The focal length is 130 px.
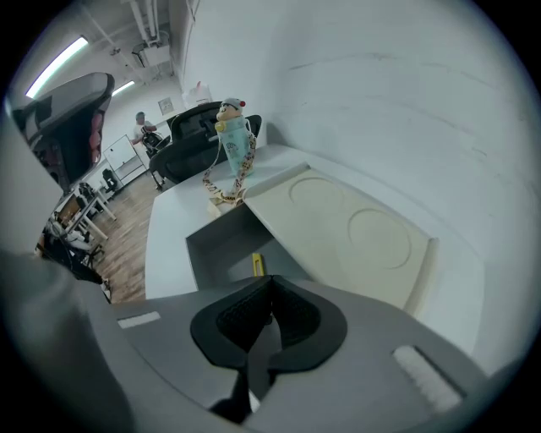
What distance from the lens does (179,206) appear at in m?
0.340

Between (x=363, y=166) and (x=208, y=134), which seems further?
(x=208, y=134)

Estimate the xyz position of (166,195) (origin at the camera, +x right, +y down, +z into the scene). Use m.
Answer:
(-0.400, -0.067, 0.409)

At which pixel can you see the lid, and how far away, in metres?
(347, 228), 0.134 metres

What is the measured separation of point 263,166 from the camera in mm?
437

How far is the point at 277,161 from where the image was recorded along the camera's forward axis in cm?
44.6

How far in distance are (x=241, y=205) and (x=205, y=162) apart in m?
0.424

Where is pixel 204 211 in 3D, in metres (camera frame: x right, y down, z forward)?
(-0.169, -0.005, 0.305)

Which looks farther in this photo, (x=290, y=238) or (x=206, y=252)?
(x=206, y=252)

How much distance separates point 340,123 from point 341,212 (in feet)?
1.055

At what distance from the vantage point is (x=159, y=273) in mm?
192

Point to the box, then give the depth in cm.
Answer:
(212,244), 20.4 cm

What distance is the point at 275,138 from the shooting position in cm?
59.1

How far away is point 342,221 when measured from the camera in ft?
0.464

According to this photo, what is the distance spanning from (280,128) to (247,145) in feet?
0.992

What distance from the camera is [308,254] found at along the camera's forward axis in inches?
4.88

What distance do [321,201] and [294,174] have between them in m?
0.077

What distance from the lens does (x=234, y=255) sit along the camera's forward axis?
19.5cm

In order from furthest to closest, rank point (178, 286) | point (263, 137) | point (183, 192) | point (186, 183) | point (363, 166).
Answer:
point (263, 137) > point (186, 183) > point (183, 192) > point (363, 166) > point (178, 286)
